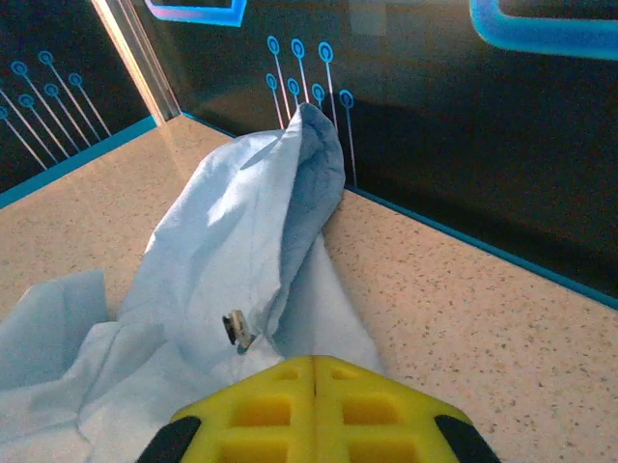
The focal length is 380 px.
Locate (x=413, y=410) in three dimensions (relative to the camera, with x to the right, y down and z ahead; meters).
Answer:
(0.018, 0.030, 0.064)

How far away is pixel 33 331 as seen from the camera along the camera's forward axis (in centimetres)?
22.9

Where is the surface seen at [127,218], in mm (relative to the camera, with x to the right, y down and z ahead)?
(-207, -19, 426)

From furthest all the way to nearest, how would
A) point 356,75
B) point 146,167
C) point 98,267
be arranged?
1. point 146,167
2. point 98,267
3. point 356,75

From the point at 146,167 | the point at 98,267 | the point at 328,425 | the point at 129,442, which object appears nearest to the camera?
the point at 328,425

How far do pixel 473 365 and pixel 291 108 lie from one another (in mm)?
308

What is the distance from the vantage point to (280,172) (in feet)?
0.88

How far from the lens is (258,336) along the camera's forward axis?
212 mm

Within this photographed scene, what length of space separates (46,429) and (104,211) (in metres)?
0.30

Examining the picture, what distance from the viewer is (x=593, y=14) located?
0.603 feet

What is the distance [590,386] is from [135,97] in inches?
27.33

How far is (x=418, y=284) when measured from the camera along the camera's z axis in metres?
0.28

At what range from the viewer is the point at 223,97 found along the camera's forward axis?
0.51m

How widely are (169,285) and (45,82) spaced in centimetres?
45.7

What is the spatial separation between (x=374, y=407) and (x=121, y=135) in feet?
2.23

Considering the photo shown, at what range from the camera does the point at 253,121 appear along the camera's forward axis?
485 millimetres

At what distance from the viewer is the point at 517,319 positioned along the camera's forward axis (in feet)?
0.81

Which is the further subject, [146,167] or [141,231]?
[146,167]

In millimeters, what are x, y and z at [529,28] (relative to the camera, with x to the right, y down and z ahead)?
(121, -114, 206)

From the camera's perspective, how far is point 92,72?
0.57 metres

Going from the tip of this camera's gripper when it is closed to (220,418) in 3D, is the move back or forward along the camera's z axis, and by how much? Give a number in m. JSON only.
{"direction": "back", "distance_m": 0.030}

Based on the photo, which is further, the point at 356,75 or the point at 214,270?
the point at 356,75

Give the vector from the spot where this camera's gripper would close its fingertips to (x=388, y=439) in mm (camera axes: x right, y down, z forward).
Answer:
(11, -3, -35)

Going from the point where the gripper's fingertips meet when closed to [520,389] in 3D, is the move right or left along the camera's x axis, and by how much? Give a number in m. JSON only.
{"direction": "right", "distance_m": 0.121}

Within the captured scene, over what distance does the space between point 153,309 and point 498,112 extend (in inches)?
10.91

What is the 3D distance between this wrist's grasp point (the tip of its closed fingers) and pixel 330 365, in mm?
12
